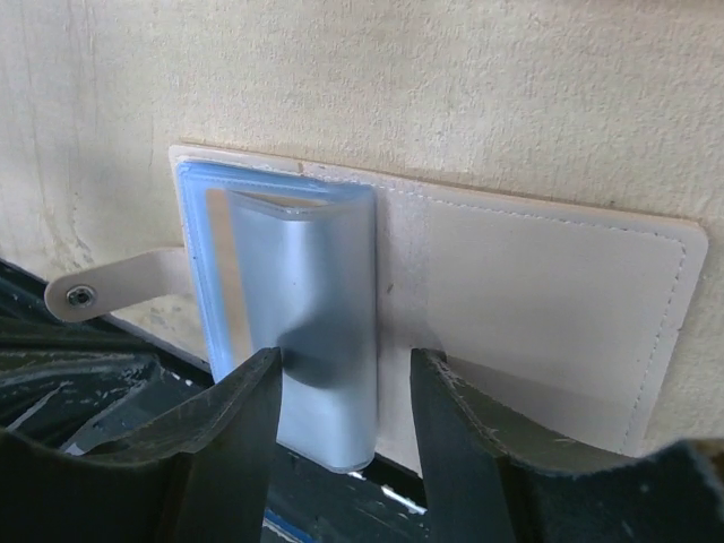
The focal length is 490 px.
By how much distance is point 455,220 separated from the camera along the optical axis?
12.8 centimetres

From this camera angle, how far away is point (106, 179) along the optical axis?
0.674ft

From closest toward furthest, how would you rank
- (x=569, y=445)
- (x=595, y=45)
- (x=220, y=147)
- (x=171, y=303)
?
(x=569, y=445)
(x=595, y=45)
(x=220, y=147)
(x=171, y=303)

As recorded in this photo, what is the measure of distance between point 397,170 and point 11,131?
0.209 metres

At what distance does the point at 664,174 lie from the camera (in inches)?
3.93

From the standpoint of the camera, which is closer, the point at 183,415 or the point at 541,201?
the point at 183,415

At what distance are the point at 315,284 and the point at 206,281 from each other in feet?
0.188

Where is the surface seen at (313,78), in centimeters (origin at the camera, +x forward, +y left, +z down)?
(13.3, 1.3, -5.2)

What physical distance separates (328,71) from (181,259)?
4.19 inches

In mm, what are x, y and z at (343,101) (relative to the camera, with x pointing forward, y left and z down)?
(131, 5, -45)

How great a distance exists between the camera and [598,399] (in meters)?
0.127

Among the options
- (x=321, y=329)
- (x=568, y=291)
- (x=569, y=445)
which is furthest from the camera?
(x=321, y=329)

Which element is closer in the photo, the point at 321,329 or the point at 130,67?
the point at 321,329

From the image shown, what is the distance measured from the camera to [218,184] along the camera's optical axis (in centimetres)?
15.5

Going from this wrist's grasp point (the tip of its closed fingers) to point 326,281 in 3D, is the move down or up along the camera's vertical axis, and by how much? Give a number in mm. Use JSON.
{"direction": "up", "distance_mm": 26}

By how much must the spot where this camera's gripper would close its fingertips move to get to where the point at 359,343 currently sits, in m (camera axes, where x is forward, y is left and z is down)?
(0.000, -0.004, -0.007)

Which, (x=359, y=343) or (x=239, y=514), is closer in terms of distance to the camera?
(x=239, y=514)

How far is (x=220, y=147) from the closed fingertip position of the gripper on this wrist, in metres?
0.082

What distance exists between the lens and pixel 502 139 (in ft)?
0.373

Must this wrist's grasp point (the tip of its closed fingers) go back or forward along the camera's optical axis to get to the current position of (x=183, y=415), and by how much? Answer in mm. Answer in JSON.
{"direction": "back", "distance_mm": 59}

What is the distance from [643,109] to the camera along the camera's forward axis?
9.7cm

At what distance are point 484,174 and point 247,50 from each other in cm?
7.8

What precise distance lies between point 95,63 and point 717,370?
0.705 feet

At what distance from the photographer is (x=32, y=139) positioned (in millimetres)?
225

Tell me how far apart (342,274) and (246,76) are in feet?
0.216

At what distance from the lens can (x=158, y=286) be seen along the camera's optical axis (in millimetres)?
200

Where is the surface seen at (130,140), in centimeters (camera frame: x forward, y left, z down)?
(18.6, 8.9, -5.0)
